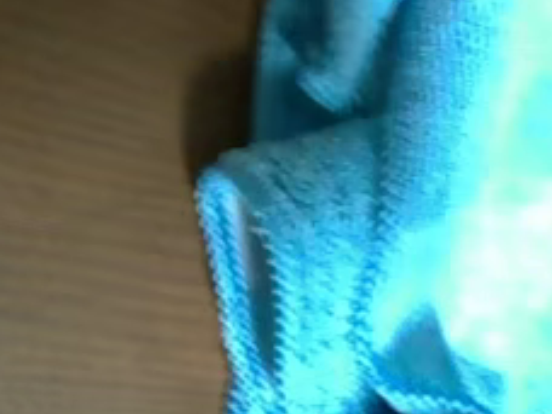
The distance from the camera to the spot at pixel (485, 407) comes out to seventeen centimetres.
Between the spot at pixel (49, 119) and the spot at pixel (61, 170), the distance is one centimetre.
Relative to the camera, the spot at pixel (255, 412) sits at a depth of seventeen centimetres.
